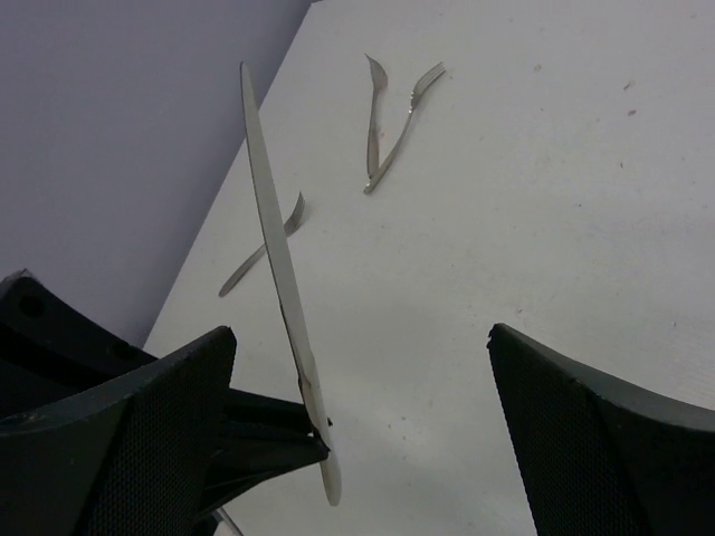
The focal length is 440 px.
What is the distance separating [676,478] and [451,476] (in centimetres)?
30.1

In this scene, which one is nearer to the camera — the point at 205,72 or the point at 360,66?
the point at 360,66

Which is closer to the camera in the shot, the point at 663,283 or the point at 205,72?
the point at 663,283

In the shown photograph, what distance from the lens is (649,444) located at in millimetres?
68

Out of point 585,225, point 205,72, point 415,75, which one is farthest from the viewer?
point 205,72

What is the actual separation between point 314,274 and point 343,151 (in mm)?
163

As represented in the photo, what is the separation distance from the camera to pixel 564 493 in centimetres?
9.7

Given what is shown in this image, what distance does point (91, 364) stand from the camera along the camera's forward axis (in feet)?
0.477

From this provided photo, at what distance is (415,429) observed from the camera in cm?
36.6

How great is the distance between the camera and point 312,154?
1.926ft

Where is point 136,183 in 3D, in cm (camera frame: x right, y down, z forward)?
(-35.0, -13.9, 66.5)

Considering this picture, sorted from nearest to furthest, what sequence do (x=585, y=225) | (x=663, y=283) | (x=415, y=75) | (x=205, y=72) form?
(x=663, y=283)
(x=585, y=225)
(x=415, y=75)
(x=205, y=72)

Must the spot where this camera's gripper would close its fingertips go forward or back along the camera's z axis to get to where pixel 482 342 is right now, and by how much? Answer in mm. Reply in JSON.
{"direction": "forward", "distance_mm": 207}

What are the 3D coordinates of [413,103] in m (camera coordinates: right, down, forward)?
(0.054, -0.195, 0.497)

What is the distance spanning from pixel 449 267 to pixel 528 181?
10.1 cm

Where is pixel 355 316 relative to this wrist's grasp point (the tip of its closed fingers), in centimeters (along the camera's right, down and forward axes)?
(-0.9, 2.4, 29.7)

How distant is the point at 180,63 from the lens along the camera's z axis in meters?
0.663

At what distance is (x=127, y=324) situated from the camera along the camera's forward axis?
70.8 cm

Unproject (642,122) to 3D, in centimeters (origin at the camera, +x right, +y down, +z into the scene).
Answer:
(21.4, -11.8, 33.7)

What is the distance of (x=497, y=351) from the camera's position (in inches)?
5.67

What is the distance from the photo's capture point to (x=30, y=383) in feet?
0.427

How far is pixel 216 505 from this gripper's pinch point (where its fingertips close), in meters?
0.092

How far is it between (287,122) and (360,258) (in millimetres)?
302

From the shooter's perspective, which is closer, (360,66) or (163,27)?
(360,66)

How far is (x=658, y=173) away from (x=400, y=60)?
0.343 m

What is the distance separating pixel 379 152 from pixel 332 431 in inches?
12.15

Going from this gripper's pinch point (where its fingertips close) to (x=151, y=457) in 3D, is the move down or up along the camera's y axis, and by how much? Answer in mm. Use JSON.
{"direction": "down", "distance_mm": 21}
